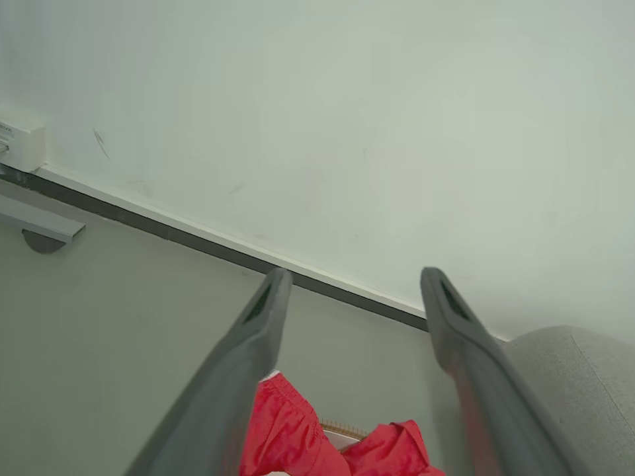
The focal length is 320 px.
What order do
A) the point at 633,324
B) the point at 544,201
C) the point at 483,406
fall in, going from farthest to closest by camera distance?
the point at 633,324 → the point at 544,201 → the point at 483,406

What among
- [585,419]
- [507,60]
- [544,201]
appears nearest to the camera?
[585,419]

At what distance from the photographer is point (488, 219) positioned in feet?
2.26

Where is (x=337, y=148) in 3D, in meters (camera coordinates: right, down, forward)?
(0.039, -0.174, 0.637)

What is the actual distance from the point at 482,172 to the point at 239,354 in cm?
67.8

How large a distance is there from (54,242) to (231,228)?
32.5cm

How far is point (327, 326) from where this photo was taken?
779mm

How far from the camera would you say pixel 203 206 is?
739 mm

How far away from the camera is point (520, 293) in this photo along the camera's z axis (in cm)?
80.2

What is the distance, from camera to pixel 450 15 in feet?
1.65

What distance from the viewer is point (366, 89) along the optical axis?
0.57 metres

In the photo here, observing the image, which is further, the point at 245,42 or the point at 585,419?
the point at 245,42

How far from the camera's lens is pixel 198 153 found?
2.205 ft

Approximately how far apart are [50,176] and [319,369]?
2.279 ft

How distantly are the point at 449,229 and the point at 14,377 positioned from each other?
2.650 ft

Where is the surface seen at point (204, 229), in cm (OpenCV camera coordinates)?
(-25.8, -1.8, 76.4)

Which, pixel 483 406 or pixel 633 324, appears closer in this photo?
pixel 483 406

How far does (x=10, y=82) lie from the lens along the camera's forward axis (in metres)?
0.63

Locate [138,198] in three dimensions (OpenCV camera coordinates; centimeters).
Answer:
(-39.0, -8.5, 74.1)

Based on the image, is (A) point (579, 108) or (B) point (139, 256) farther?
(B) point (139, 256)

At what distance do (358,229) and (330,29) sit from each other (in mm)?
387

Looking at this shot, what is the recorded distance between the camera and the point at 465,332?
0.247ft

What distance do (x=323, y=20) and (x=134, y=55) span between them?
33.1cm
